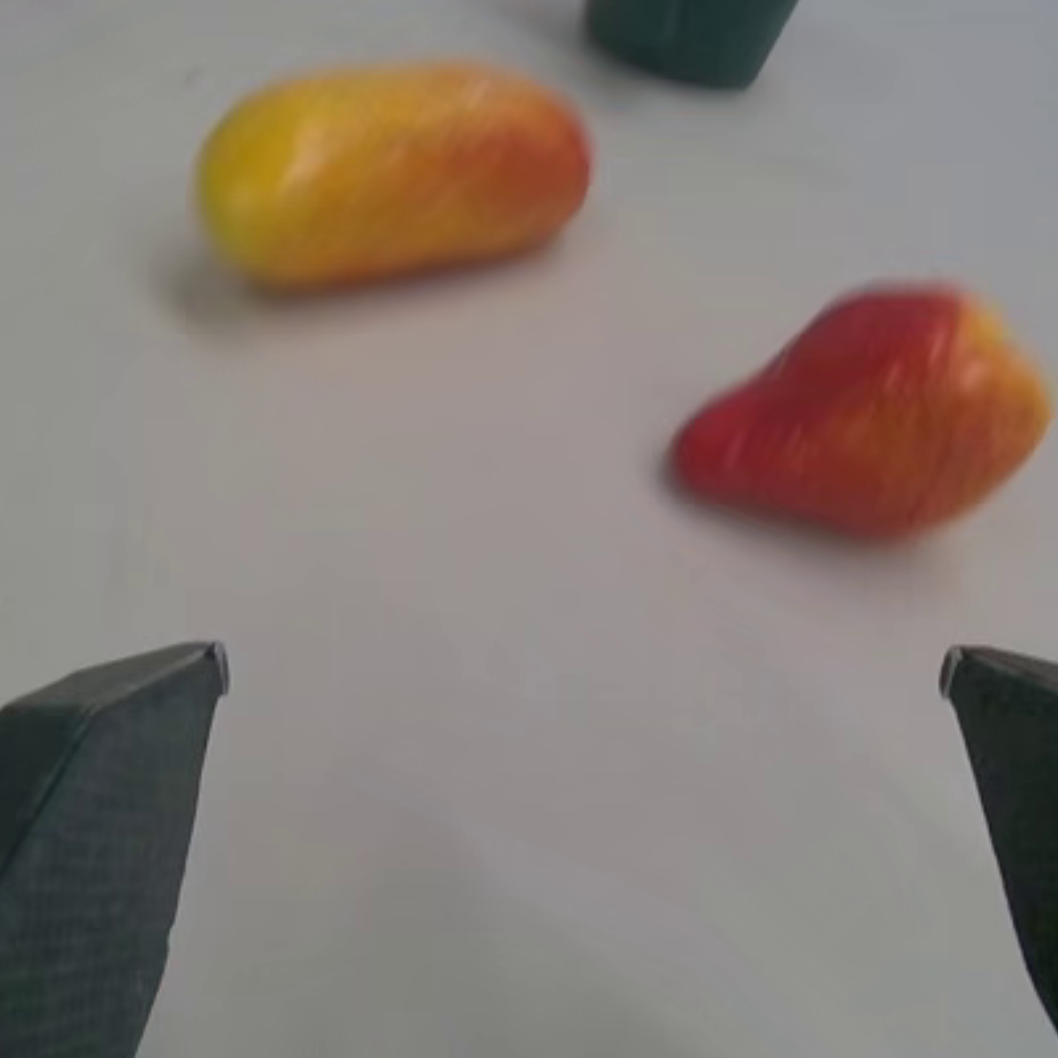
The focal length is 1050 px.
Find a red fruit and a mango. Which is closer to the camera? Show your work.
Red fruit: at (871, 409), depth ≈ 21.3 cm
Mango: at (396, 173), depth ≈ 23.6 cm
Compare the depths: 21.3 < 23.6
Closer: red fruit
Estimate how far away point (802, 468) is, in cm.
22.2
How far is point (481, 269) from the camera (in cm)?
29.4
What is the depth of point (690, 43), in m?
0.390
